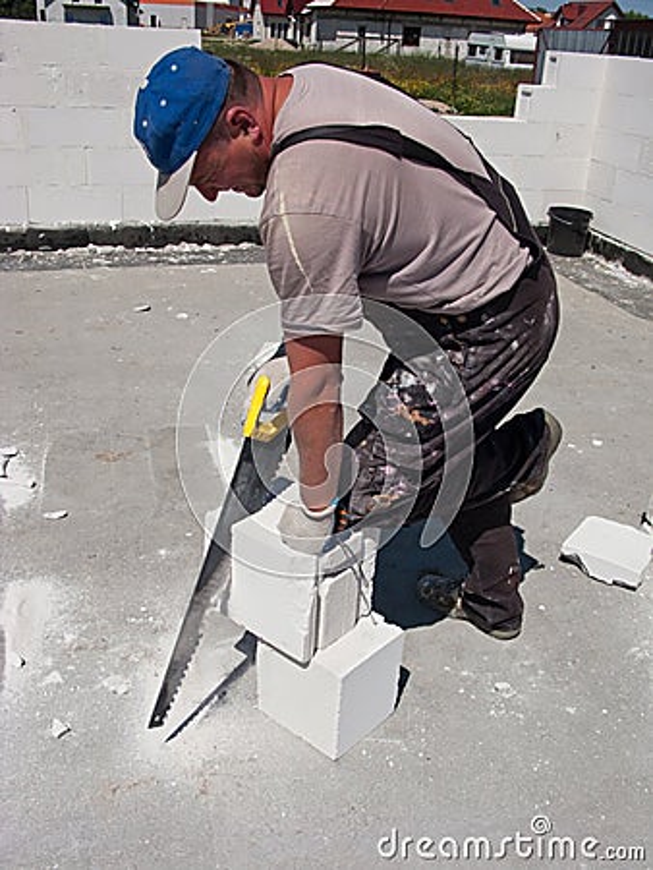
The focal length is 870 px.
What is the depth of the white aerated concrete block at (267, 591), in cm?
184.3
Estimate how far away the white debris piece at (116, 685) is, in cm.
211.5
